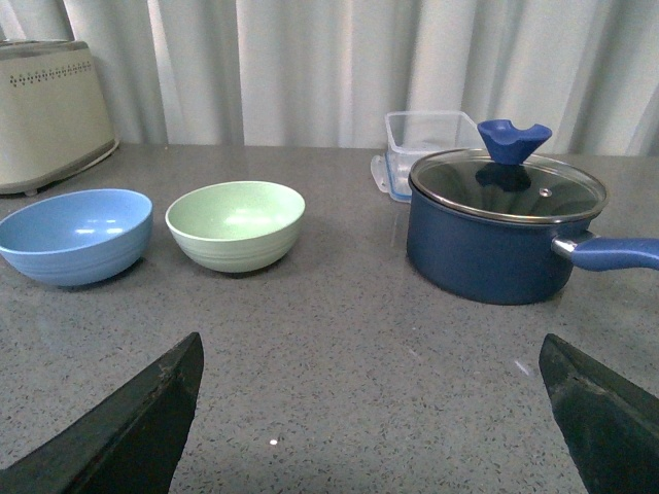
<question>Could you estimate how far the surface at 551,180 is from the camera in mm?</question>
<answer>About 352 millimeters from the camera.</answer>
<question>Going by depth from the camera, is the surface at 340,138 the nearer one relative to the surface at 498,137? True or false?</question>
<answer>false</answer>
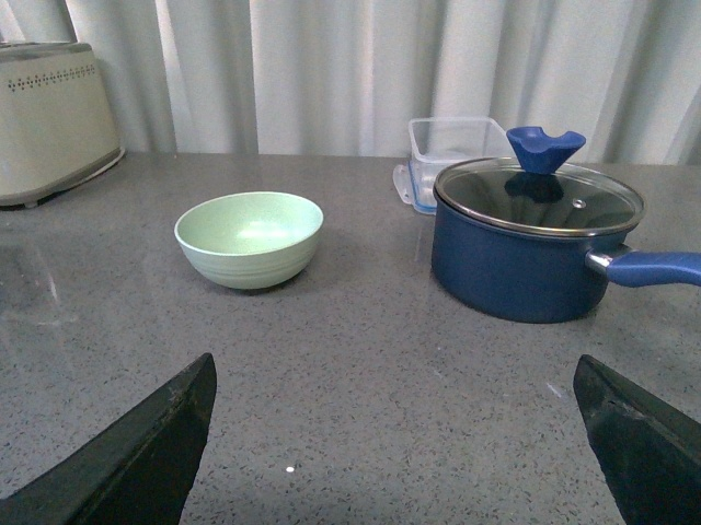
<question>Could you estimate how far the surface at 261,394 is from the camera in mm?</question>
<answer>About 288 millimeters from the camera.</answer>
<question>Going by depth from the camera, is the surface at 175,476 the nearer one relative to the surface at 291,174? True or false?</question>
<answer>true</answer>
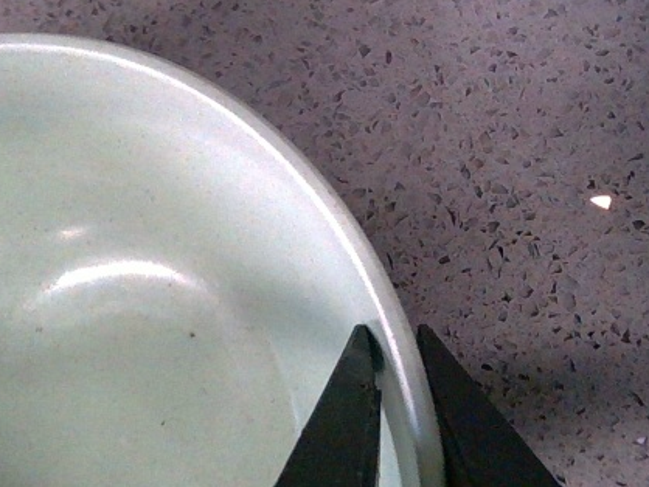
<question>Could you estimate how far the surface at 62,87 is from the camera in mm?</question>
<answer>About 96 millimeters from the camera.</answer>
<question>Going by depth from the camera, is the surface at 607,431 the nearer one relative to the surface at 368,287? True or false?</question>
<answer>false</answer>
